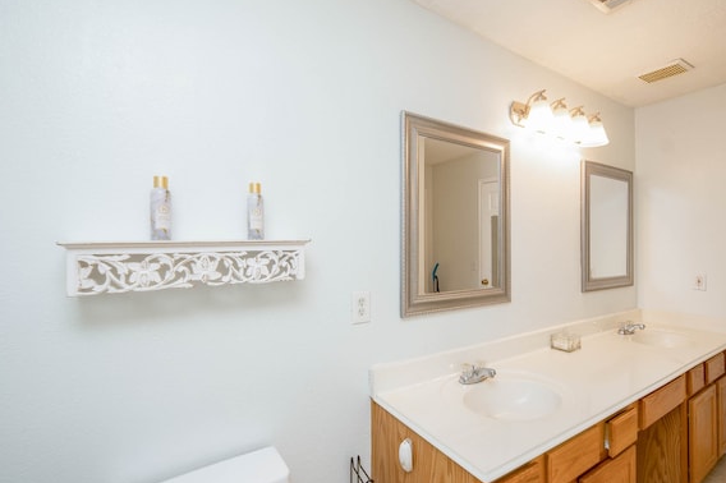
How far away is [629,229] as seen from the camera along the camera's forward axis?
2423 millimetres

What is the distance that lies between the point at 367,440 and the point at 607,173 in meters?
2.19

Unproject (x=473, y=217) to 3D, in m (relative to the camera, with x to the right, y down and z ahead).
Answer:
(0.52, -0.11, 1.62)

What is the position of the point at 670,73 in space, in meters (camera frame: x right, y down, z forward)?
(1.79, -0.98, 1.95)

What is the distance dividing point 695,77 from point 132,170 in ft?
9.64

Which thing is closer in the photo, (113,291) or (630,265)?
(113,291)

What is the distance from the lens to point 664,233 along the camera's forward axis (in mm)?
2369

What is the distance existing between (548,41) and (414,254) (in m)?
1.28

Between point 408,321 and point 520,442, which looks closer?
point 520,442

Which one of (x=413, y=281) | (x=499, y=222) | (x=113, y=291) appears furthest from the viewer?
(x=499, y=222)

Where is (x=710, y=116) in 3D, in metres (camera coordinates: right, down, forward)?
(2.25, -0.81, 2.17)

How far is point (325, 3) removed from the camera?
1.25 meters

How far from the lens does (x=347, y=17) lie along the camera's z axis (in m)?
1.29

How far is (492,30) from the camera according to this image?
160 cm

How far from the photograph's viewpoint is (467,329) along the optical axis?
1.59 meters

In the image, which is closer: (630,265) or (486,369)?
(486,369)

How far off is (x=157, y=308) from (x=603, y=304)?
2.46 metres

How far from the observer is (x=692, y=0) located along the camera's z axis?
137 cm

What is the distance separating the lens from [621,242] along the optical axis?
2.36 metres

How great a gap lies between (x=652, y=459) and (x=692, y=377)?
0.53 metres

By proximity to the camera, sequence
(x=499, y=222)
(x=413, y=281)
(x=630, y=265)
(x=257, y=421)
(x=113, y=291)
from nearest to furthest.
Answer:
(x=113, y=291) → (x=257, y=421) → (x=413, y=281) → (x=499, y=222) → (x=630, y=265)

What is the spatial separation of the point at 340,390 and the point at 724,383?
2227mm

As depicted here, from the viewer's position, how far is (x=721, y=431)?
6.26ft
